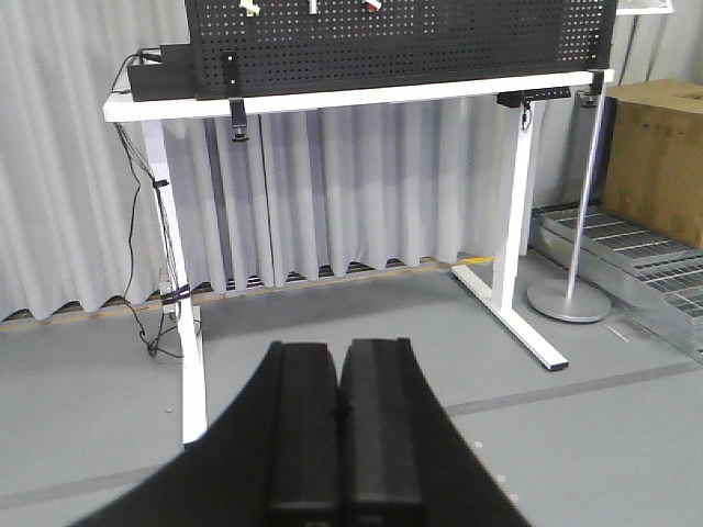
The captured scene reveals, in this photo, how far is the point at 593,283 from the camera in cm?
202.0

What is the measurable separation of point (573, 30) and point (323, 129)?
87.3cm

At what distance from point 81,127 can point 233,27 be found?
2.978ft

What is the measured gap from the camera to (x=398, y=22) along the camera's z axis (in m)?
1.15

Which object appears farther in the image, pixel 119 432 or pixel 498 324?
pixel 498 324

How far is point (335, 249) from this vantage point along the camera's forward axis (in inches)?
82.42

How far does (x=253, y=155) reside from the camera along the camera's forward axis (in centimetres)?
186.1

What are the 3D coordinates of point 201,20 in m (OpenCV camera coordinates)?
(-0.266, -0.428, 1.060)

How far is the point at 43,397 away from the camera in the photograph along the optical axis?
61.58 inches

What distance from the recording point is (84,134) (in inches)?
68.88

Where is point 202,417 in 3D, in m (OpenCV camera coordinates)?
(-0.361, 0.477, 1.446)

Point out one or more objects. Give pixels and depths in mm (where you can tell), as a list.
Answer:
- red switch (374, 6)
- cardboard box (659, 155): 1932 mm
- pale switch (252, 8)

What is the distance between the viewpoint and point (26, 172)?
1.75 meters

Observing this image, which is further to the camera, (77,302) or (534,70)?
(77,302)

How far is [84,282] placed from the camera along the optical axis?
1.90m

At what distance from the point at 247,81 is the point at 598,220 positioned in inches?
62.99

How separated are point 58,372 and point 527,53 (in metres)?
1.60

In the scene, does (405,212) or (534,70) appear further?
(405,212)
